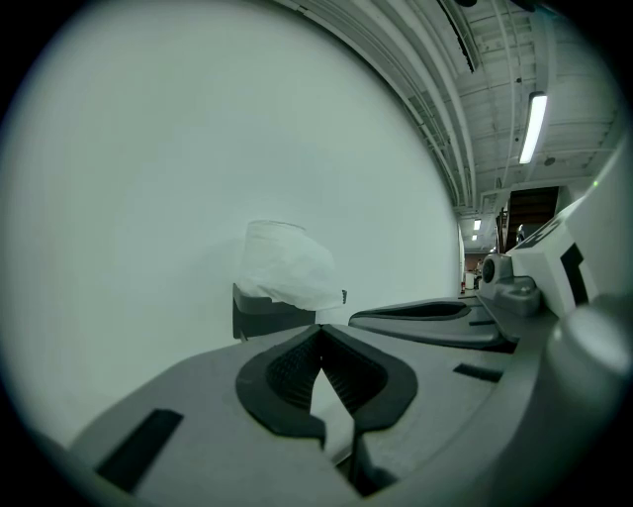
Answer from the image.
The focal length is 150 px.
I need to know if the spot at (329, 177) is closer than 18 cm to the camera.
no
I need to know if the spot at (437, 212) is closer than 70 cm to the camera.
no
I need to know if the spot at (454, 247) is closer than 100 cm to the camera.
no
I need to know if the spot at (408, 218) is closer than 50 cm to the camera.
no
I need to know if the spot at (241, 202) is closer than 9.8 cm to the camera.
no
